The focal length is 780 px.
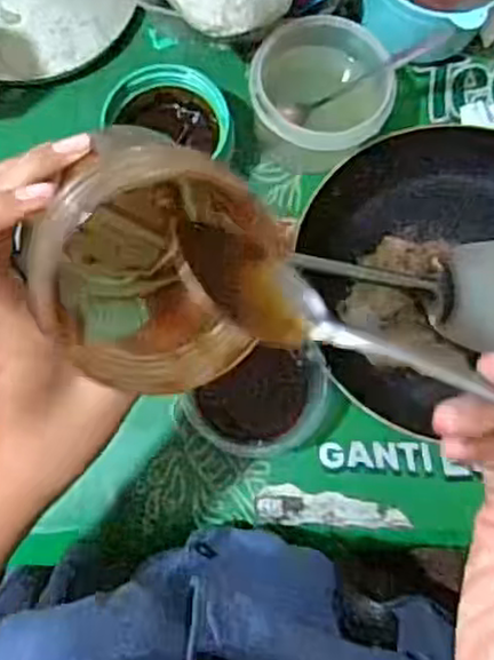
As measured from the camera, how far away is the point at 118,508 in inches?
22.91

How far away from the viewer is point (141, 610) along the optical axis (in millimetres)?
342

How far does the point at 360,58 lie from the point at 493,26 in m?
0.16

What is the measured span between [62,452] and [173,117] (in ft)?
1.16

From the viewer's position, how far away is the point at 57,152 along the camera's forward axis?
0.928 feet

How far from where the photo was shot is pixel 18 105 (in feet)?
2.08

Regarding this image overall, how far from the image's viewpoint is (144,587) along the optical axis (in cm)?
36.6

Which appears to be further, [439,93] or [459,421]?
[439,93]

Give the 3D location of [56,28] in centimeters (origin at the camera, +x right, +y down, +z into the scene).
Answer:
(-15.2, -24.2, 58.8)

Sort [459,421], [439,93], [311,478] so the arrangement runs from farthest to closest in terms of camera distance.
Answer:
[439,93], [311,478], [459,421]

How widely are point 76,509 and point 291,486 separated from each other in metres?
0.16

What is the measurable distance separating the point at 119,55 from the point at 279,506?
389 millimetres

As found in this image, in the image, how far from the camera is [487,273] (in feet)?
2.00

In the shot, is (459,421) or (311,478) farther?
(311,478)

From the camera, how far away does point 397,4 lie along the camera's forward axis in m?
0.58

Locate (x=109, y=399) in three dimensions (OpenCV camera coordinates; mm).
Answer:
(-58, 28, 327)

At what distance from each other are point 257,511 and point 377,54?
34.6 centimetres

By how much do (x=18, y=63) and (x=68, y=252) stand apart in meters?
0.34

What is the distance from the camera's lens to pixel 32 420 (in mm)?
316

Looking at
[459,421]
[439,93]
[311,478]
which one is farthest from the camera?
[439,93]

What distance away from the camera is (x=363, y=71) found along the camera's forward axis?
591 millimetres

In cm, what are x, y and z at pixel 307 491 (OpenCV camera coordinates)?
(4.1, 11.3, 59.4)
